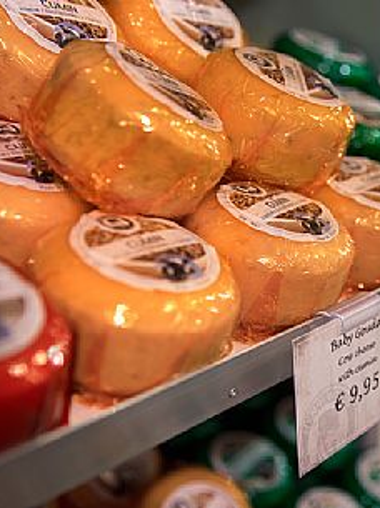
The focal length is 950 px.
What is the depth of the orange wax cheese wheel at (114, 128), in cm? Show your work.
Edges: (44, 80), (209, 192)
Actual size ≈ 14.1 cm
Size in pixels = √((209 - 44)² + (192 - 80)²) = 199 px
Depth = focal length × actual size / size in pixels = 950 × 14.1 / 199 = 67.3 cm
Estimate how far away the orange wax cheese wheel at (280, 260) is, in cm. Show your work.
Edges: (232, 181), (302, 322)
Actual size ≈ 12.2 cm
Size in pixels = √((302 - 232)² + (322 - 181)²) = 157 px
Depth = focal length × actual size / size in pixels = 950 × 12.2 / 157 = 73.8 cm
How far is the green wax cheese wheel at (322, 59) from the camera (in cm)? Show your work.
Edges: (283, 31), (372, 81)
Actual size ≈ 12.4 cm
Size in pixels = √((372 - 283)² + (81 - 31)²) = 102 px
Depth = focal length × actual size / size in pixels = 950 × 12.4 / 102 = 115.5 cm
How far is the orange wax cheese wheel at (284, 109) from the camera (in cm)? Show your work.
Edges: (209, 105), (348, 105)
Actual size ≈ 11.8 cm
Size in pixels = 348 - 209 = 139 px
Depth = focal length × actual size / size in pixels = 950 × 11.8 / 139 = 80.6 cm
